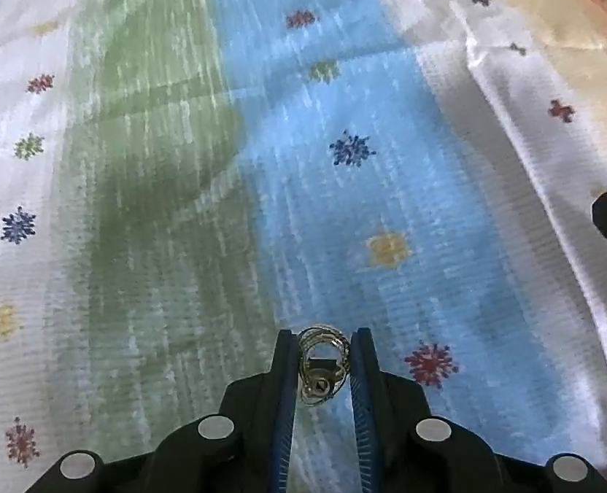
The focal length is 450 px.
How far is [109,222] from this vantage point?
0.214m

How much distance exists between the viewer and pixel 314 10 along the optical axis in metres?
0.280

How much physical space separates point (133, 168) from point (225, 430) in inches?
7.36

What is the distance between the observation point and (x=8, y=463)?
0.154 m

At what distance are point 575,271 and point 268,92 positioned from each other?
196 millimetres

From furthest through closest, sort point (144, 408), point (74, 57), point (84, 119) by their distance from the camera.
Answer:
point (74, 57)
point (84, 119)
point (144, 408)

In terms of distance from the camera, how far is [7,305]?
18.8 cm

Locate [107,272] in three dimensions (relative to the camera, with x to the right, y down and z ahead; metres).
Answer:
(-0.094, 0.013, 0.201)

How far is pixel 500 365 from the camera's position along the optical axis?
0.601ft

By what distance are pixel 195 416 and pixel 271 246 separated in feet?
0.280

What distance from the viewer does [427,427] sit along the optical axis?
0.075 meters

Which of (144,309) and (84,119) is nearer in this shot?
(144,309)

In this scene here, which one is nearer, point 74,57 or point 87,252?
point 87,252

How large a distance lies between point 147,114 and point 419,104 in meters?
0.159

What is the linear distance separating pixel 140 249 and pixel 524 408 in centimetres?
19.4

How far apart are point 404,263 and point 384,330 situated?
3.4 cm

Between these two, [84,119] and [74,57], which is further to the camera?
[74,57]

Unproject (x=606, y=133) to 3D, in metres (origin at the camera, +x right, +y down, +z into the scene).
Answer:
(0.196, -0.073, 0.237)

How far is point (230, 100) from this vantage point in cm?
24.7

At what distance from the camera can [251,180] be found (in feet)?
0.737

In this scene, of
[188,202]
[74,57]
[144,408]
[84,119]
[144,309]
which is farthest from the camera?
[74,57]

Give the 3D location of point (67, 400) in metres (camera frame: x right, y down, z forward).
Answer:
(-0.104, 0.068, 0.169)

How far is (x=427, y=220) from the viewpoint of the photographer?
0.213 metres
